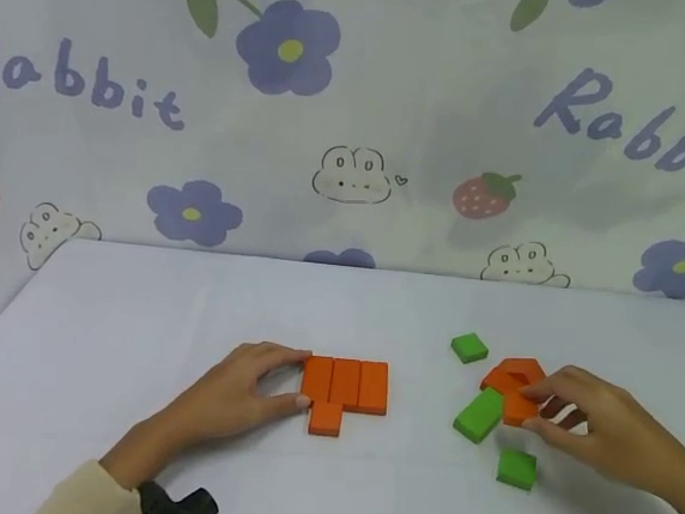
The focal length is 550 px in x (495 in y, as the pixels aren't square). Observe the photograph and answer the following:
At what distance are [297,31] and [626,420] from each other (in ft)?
1.573

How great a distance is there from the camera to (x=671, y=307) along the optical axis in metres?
0.712

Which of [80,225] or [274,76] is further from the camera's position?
[80,225]

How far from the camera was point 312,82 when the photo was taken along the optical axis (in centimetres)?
57.2

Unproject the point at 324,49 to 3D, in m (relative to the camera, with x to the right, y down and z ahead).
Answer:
(-0.018, -0.233, 0.544)

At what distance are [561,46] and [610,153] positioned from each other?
0.153 meters

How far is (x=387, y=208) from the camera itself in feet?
2.209

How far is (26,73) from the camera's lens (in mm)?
567

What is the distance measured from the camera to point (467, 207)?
657mm

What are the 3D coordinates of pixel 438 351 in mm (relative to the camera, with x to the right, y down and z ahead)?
(107, 116, 625)

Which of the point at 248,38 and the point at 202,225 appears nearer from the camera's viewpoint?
the point at 248,38

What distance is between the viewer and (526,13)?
0.484 metres

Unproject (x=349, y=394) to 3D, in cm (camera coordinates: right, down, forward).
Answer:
(0.8, 15.2, 56.7)

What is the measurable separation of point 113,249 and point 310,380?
1.185ft

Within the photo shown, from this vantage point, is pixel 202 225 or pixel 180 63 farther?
pixel 202 225

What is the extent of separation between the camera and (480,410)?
1.832 feet

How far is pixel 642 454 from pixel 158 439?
378 millimetres

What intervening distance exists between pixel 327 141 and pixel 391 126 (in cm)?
7.7

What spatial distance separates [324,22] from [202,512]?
0.494 metres

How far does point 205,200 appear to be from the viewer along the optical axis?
69.2cm

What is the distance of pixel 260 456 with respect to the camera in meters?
0.520
